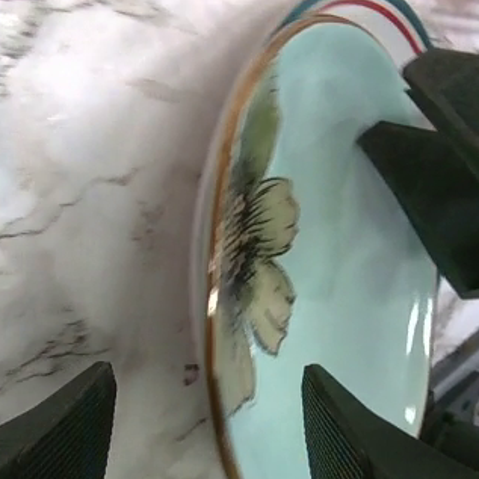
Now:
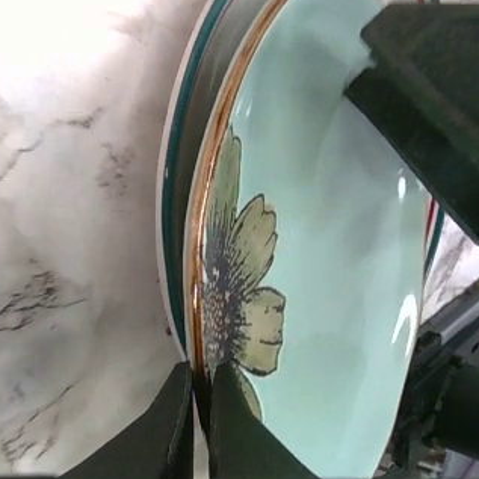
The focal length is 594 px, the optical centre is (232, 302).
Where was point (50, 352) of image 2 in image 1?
hidden
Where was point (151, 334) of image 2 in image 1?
[170, 385]
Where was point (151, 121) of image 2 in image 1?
[180, 181]
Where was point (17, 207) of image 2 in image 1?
[57, 258]
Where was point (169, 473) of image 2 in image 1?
on the gripper
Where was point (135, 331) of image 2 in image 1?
[155, 381]
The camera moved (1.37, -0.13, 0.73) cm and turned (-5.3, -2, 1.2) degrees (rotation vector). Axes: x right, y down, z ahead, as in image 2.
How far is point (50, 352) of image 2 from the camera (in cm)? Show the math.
Same point in image 1: hidden, so can't triangulate
Depth by eye: about 17.6 cm
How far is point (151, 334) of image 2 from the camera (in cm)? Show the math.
Same point in image 1: (170, 385)
Lens distortion: small
With the camera's turn undone = (170, 385) rotated by (5.3, 2, -1.2) degrees = (193, 330)
Parallax in x = 193 - 151 = 42 px
Pixels from centre = 193 - 232 = -39 px
Depth = (focal length * move right - pixels from centre * move ahead) / parallax = (594 * 1.37 - (-39) * 0.73) / 42 = (813.78 - (-28.47)) / 42 = 842.25 / 42 = 20.1 cm
